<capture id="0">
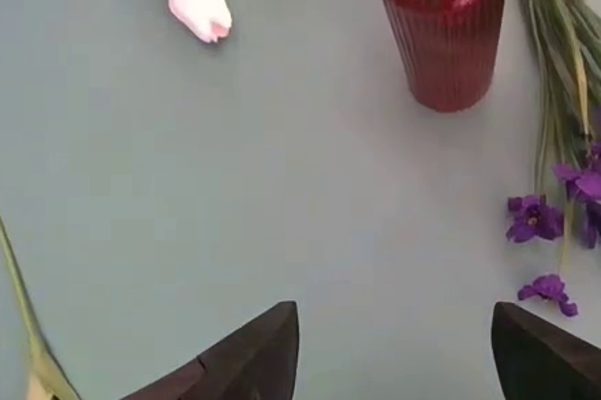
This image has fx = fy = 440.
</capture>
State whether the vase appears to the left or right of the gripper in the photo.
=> Right
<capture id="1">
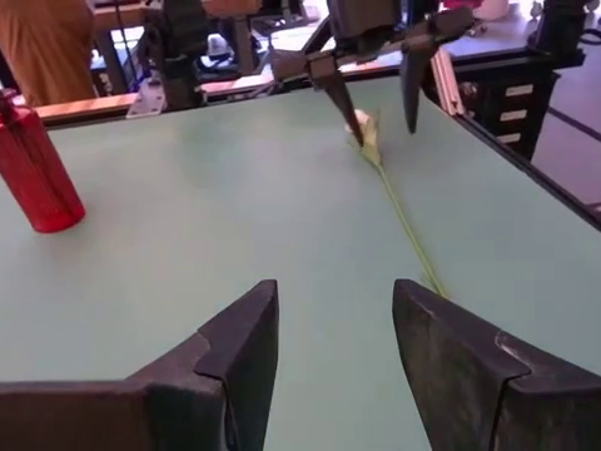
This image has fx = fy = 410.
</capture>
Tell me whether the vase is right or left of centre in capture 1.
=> Left
